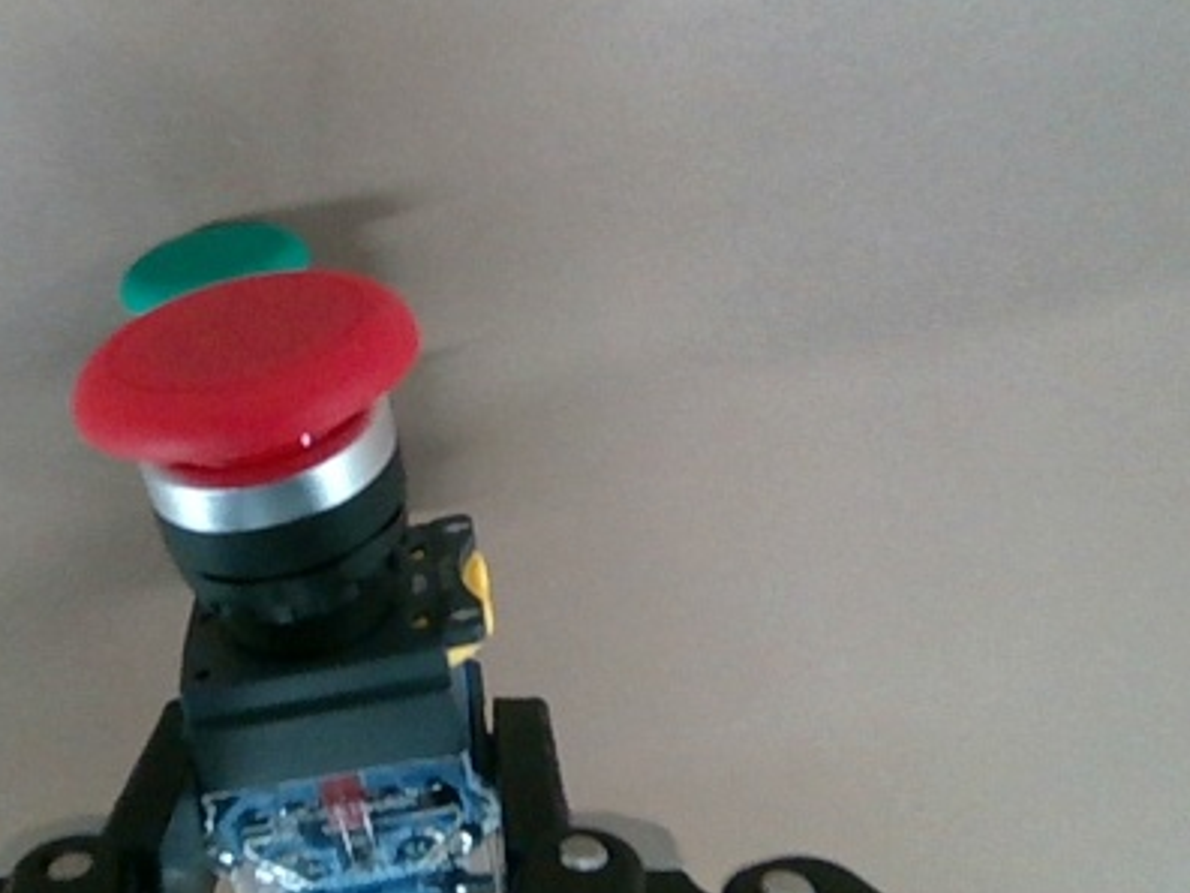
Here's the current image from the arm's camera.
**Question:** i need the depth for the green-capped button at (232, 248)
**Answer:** 24 centimeters

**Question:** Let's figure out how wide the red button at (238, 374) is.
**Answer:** 4 centimeters

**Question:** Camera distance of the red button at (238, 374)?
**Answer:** 13 centimeters

